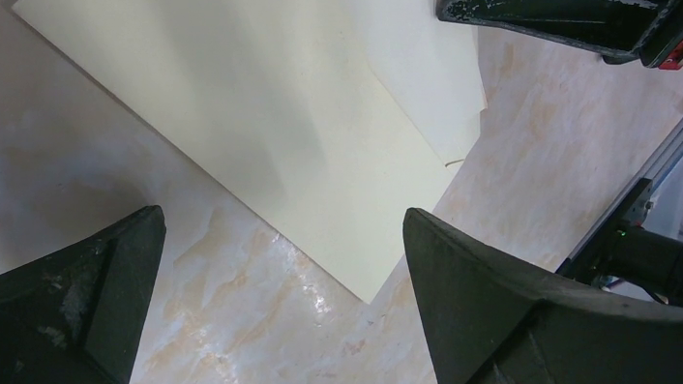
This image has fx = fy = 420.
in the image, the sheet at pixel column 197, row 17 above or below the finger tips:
above
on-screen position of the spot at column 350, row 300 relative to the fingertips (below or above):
below
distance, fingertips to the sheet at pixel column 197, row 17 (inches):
3
